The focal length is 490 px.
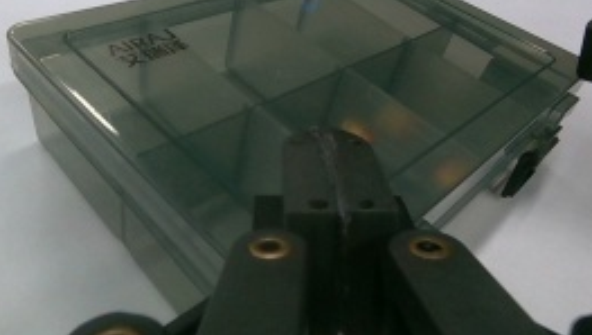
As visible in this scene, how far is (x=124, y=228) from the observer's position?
15.1 centimetres

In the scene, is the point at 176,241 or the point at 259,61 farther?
the point at 259,61

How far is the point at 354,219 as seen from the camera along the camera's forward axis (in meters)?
0.08

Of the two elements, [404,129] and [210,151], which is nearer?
[210,151]

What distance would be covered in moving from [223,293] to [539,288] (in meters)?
0.16

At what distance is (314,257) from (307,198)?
0.033 feet

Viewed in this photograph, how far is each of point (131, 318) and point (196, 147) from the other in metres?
0.09

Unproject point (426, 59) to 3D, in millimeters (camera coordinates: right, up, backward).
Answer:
(56, 47, -210)

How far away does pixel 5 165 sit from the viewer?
17.1 cm

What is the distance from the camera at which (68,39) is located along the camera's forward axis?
0.524 feet

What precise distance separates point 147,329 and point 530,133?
176 mm

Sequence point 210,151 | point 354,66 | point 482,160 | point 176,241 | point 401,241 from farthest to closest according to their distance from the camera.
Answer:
point 354,66 > point 482,160 > point 210,151 > point 176,241 > point 401,241

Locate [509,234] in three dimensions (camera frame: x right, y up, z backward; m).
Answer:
(0.088, -0.028, -0.206)

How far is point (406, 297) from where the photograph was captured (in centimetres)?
6.6

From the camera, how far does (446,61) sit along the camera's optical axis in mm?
208

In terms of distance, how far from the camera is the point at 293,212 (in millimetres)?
81

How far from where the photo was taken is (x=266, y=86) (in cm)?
17.1

